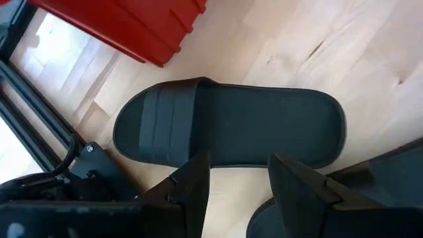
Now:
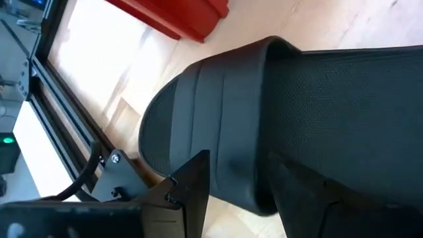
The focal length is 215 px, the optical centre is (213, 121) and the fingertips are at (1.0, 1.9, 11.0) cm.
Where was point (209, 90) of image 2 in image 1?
[166, 104]
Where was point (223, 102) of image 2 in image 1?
[174, 113]
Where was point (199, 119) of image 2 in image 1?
[159, 122]
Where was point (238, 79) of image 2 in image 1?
[183, 99]
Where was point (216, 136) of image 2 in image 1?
[169, 135]
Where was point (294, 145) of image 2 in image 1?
[214, 138]
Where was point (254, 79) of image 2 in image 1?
[191, 101]
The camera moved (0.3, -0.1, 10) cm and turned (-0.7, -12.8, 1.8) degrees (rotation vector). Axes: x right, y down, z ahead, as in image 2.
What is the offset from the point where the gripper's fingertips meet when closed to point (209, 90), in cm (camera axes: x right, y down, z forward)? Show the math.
In image 1: (166, 104)
Lens distortion: small, but the point shifts too little to triangulate reliably
Estimated depth ≈ 13.7 cm
Right of the camera = (x - centre x) × depth / focal length = (209 - 213) × 13.7 / 215 = -0.3 cm
Down from the camera = (y - centre y) × depth / focal length = (90 - 121) × 13.7 / 215 = -2.0 cm
From the fingertips = (right, down, depth) - fingertips = (-0.3, -2.0, 13.7) - (1.0, 1.9, 11.0) = (-1.3, -3.9, 2.7) cm
Would the fingertips close on that exact spot? no
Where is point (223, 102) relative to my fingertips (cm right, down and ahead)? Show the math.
In image 1: (174, 113)
Lens distortion: small
Without the rotation = (174, 113) rotated by (0.7, 12.8, -1.8) degrees = (222, 111)
Shift in y = 111 - 102 = 9 px, too small to triangulate
Estimated depth ≈ 12.8 cm
Right of the camera = (x - centre x) × depth / focal length = (223 - 213) × 12.8 / 215 = 0.6 cm
Down from the camera = (y - centre y) × depth / focal length = (102 - 121) × 12.8 / 215 = -1.1 cm
From the fingertips = (right, down, depth) - fingertips = (0.6, -1.1, 12.8) - (1.0, 1.9, 11.0) = (-0.4, -3.0, 1.8) cm
Would the fingertips close on that exact spot? no
